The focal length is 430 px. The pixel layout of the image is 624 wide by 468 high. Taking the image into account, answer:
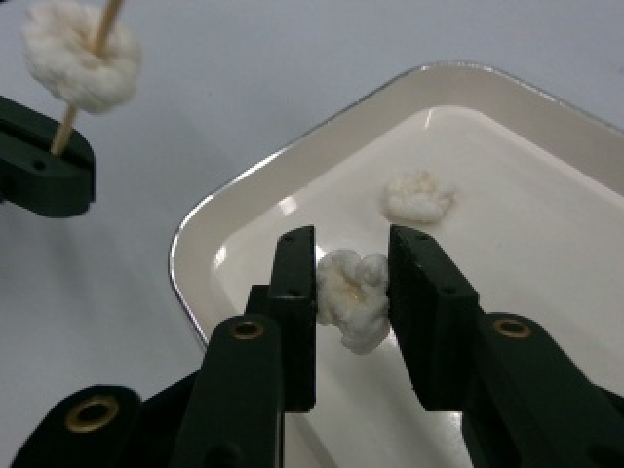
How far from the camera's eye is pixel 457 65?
0.174m

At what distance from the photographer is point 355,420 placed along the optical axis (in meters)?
0.120

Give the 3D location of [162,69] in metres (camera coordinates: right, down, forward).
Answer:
(-0.089, -0.098, 0.253)

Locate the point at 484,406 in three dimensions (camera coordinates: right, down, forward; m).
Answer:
(0.027, 0.027, 0.066)

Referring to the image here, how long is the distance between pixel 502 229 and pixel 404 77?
76mm

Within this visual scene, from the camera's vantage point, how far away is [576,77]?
0.185 m

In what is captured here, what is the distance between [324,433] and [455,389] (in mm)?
59

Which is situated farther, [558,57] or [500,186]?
[558,57]

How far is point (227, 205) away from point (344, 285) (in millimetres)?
81

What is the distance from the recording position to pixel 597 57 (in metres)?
0.189

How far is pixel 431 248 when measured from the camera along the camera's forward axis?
0.088 metres

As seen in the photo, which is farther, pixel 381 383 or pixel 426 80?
pixel 426 80

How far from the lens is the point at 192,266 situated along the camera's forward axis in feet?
0.504

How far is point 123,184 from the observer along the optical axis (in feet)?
0.658

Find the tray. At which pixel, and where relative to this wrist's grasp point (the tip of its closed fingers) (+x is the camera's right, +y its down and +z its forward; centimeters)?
(585, 125), offset (8.6, -4.4, 3.4)

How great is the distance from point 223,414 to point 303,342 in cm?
2.6

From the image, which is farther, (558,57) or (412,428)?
(558,57)

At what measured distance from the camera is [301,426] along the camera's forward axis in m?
0.122
